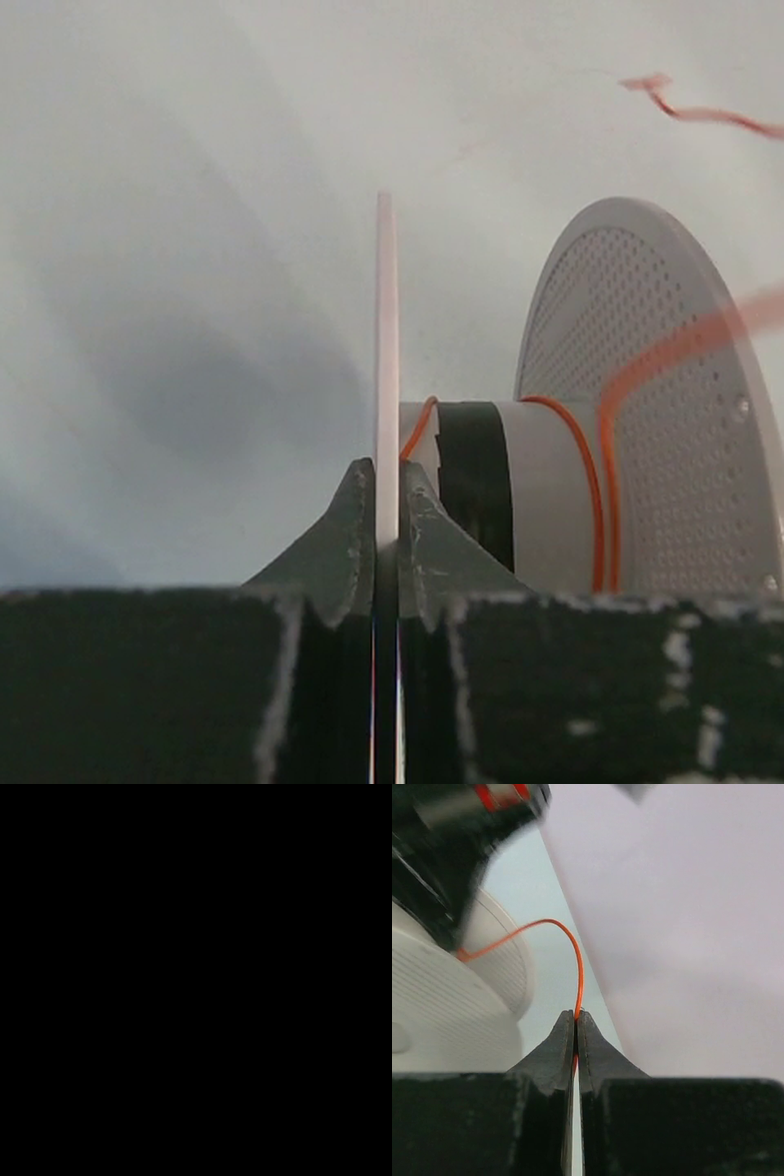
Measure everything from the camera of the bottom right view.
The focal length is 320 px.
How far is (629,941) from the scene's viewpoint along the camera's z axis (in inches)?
25.34

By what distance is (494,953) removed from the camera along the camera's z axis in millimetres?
233

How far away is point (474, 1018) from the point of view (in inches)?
7.02

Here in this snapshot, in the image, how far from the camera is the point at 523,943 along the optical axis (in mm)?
230

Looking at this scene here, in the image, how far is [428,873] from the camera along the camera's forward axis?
17.6 cm

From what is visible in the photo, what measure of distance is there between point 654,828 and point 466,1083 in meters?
0.640

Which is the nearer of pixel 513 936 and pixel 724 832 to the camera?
pixel 513 936

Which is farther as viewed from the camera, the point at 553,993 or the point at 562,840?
the point at 562,840

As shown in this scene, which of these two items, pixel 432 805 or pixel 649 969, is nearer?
pixel 432 805

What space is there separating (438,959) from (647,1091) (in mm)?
143

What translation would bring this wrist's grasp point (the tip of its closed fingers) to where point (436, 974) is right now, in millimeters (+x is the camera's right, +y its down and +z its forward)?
(-70, -21, 6)

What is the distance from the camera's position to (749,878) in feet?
1.629

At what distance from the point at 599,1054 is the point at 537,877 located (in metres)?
0.662

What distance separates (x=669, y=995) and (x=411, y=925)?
48.2 centimetres

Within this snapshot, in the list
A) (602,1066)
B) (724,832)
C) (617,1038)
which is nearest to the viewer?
(602,1066)

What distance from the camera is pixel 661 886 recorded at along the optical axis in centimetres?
59.0

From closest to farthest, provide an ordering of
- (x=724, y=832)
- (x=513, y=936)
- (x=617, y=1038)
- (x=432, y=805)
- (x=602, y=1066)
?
(x=602, y=1066)
(x=432, y=805)
(x=513, y=936)
(x=724, y=832)
(x=617, y=1038)

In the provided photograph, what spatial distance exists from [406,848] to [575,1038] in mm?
130

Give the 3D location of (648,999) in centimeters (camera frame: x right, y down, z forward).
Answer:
(11.7, 3.8, 62.9)

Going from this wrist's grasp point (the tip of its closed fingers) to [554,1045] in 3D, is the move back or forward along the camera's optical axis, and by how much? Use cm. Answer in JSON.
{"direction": "back", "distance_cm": 5.1}

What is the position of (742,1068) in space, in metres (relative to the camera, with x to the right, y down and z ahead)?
(0.253, 0.146, 0.527)

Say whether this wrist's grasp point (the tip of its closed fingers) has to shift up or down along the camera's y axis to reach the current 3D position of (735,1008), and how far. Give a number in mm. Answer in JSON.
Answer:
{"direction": "down", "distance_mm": 28}

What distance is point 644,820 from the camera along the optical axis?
60.0 centimetres

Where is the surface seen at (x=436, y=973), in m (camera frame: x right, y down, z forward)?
(-0.075, -0.003, 0.155)

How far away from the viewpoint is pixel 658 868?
591 millimetres

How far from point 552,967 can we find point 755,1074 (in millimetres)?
394

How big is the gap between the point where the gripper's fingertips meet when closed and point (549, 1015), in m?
0.420
